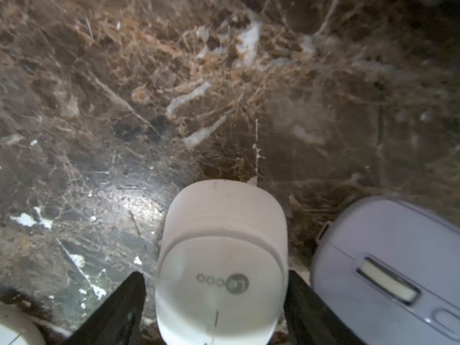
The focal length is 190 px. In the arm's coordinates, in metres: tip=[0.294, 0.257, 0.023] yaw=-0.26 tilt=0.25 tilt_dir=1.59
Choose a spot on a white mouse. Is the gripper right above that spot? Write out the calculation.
White mouse: at (222, 254)
Where the gripper would land: (213, 282)
Gap right in the image ≈ 0.004 m
Gap up in the image ≈ 0.026 m
Image right, in the arm's axes = (cos(yaw), sin(yaw)) = (cos(-0.26), sin(-0.26)) = (0.966, -0.257)
Image up, in the arm's axes = (-sin(yaw), cos(yaw)) = (0.257, 0.966)
Move = gap right × image right + gap up × image up = 0.004 × (0.966, -0.257) + 0.026 × (0.257, 0.966) = (0.011, 0.024) m
Goal = tip + move = (0.294, 0.257) + (0.011, 0.024) = (0.305, 0.281) m
Distance to move = √(0.011² + 0.024²) = 0.026 m
Lined up (within 0.02 m)? 0.026 ≥ 0.02, so no
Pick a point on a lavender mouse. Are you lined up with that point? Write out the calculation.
Lavender mouse: at (398, 268)
Where the gripper would land: (213, 282)
Gap right in the image ≈ 0.070 m
Gap up in the image ≈ 0.022 m
Image right, in the arm's axes = (cos(yaw), sin(yaw)) = (cos(-0.26), sin(-0.26)) = (0.966, -0.257)
Image up, in the arm's axes = (-sin(yaw), cos(yaw)) = (0.257, 0.966)
Move = gap right × image right + gap up × image up = 0.070 × (0.966, -0.257) + 0.022 × (0.257, 0.966) = (0.073, 0.003) m
Goal = tip + move = (0.294, 0.257) + (0.073, 0.003) = (0.367, 0.260) m
Distance to move = √(0.073² + 0.003²) = 0.073 m
Lined up (within 0.02 m)? 0.073 ≥ 0.02, so no
